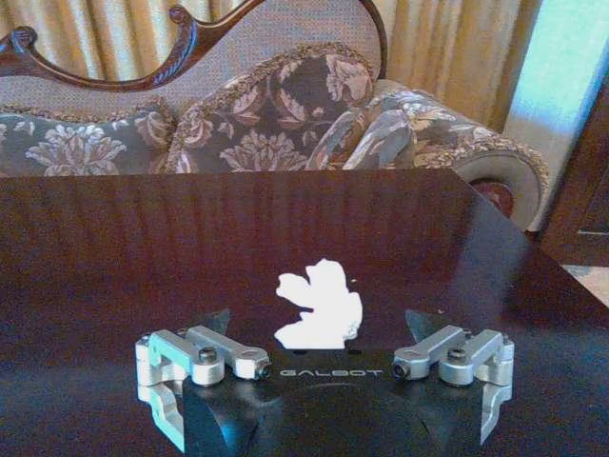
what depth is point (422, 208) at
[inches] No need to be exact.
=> Approximately 16 in.
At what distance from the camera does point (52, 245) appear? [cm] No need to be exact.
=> Approximately 32 cm.
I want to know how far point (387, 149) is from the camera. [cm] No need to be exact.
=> Approximately 83 cm.
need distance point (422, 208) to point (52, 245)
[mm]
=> Approximately 356 mm.
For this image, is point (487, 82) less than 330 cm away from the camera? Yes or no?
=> Yes.
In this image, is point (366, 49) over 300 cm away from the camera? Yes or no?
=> No.
